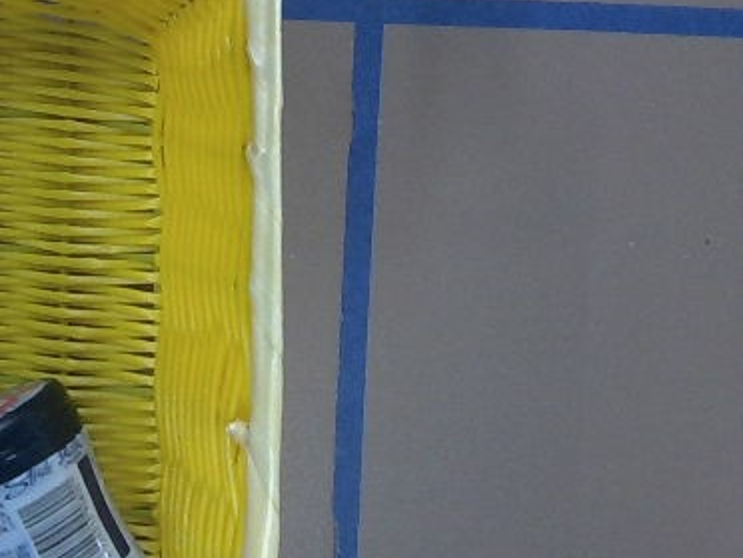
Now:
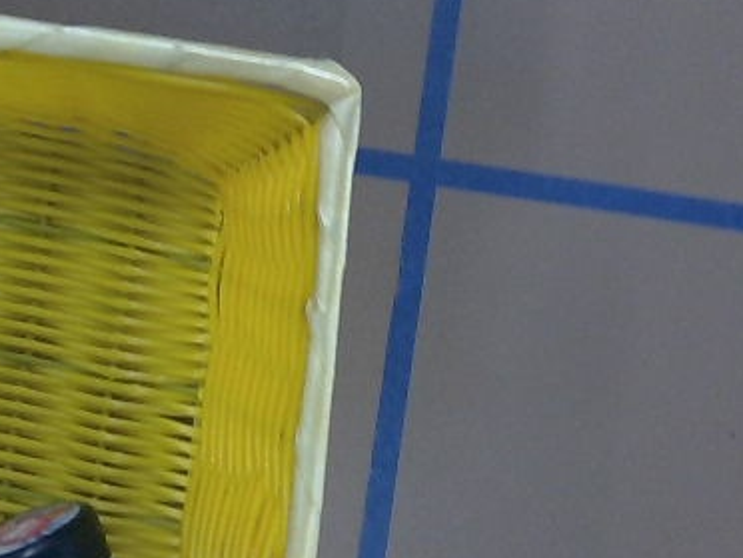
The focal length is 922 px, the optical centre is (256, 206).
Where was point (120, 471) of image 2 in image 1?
[86, 344]
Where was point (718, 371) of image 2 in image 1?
[684, 184]
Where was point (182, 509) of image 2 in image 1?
[153, 374]
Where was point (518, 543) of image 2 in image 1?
[494, 376]
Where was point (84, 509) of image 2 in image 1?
[51, 384]
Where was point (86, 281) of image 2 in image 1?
[27, 159]
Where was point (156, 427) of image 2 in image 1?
[117, 297]
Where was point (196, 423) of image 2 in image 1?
[156, 288]
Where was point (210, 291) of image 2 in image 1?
[155, 154]
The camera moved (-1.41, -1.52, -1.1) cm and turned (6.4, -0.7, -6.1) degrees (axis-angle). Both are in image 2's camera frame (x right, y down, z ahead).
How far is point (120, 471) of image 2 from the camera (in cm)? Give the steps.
In image 1: (86, 344)
Lens distortion: small
Without the rotation = (86, 344) rotated by (-6.4, 0.7, 6.1) degrees = (74, 432)
Parallax in x = 74 − 120 = -46 px
Pixels from centre = 74 − 256 = -182 px
Depth = (focal length × move right − pixels from centre × move ahead) / parallax = (922 × (-1.41) − (-182) × (-1.1)) / (-46) = (-1300.02 − 200.2) / (-46) = -1500.22 / (-46) = 32.6 cm
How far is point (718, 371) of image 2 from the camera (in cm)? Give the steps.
In image 1: (684, 184)
Lens distortion: small
Without the rotation = (684, 184) rotated by (-6.4, 0.7, 6.1) degrees = (695, 334)
Parallax in y = 334 − 371 = -37 px
Pixels from centre = 334 − 206 = 128 px
Depth = (focal length × move down − pixels from centre × move ahead) / parallax = (922 × (-1.52) − 128 × (-1.1)) / (-37) = (-1401.44 − (-140.8)) / (-37) = -1260.64 / (-37) = 34.1 cm
